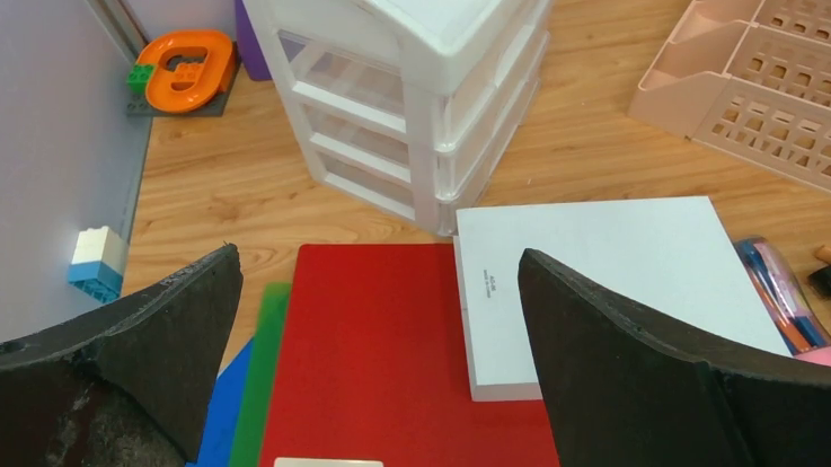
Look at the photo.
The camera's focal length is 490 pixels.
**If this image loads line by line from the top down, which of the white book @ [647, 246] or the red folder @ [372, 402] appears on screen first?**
the white book

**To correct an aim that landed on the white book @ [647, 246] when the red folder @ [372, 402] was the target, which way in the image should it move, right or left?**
left

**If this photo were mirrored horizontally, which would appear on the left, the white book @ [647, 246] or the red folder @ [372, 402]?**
the white book

